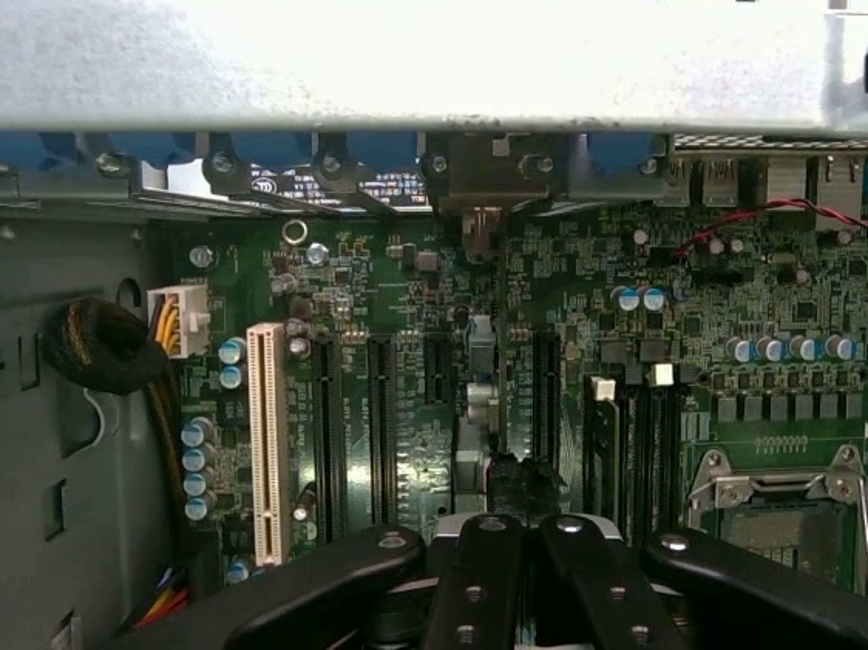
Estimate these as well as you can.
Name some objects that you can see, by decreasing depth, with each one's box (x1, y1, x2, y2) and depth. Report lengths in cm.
gray plastic part: [846, 394, 863, 420], 24.0 cm
gray plastic part: [820, 394, 839, 420], 23.8 cm
gray plastic part: [794, 394, 814, 421], 23.7 cm
gray plastic part: [717, 397, 737, 423], 23.6 cm
gray plastic part: [743, 395, 763, 423], 23.5 cm
gray plastic part: [769, 395, 789, 421], 23.5 cm
black cable bundle: [42, 298, 168, 395], 16.2 cm

